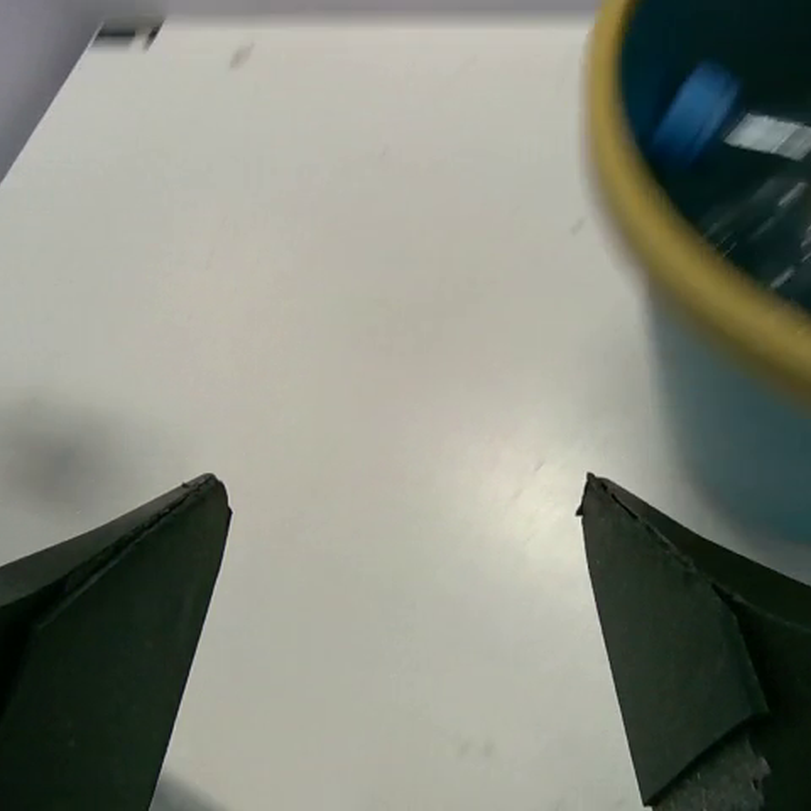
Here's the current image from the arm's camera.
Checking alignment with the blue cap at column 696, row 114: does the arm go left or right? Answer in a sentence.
Horizontally, the blue cap at column 696, row 114 is offset from the gripper to the right.
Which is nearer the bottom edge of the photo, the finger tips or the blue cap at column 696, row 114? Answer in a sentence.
The finger tips are closer to the bottom edge than the blue cap at column 696, row 114.
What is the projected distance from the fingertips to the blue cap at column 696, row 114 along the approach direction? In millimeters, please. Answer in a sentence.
For the fingertips to be even with the blue cap at column 696, row 114, the arm must advance 205mm.
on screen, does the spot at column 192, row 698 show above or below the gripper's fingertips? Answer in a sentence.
In the shot, the spot at column 192, row 698 is below the gripper's fingertips.
